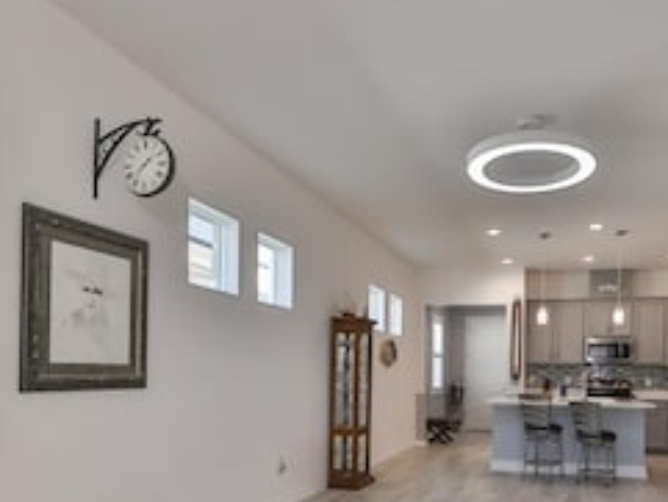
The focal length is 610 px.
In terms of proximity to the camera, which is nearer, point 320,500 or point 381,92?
point 381,92

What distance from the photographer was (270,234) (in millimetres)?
5371

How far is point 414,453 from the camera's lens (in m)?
8.35

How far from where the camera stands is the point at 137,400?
369 centimetres

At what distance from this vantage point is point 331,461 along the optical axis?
6092 millimetres

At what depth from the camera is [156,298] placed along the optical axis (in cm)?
394

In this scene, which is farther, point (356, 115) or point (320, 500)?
point (320, 500)

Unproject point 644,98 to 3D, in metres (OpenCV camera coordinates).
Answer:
(1.94, -0.91, 3.75)

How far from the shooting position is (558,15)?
3025 millimetres

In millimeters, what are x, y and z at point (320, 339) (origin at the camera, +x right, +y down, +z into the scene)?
(-72, 931, 6169)

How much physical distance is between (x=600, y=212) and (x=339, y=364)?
3168 millimetres

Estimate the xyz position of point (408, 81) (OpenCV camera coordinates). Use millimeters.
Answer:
(490, -931, 3798)

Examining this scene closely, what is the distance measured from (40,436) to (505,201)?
177 inches

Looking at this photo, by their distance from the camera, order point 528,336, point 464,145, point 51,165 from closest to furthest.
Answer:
point 51,165, point 464,145, point 528,336

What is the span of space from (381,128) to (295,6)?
4.82ft

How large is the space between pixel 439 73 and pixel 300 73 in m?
0.79

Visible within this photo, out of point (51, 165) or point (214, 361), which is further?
point (214, 361)

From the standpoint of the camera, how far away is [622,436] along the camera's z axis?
6.51 metres

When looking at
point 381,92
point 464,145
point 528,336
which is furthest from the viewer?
point 528,336

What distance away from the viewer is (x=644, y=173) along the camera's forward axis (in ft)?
16.6

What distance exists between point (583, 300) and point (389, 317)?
3342mm

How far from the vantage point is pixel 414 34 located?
10.8ft

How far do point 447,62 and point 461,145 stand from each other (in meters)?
1.25
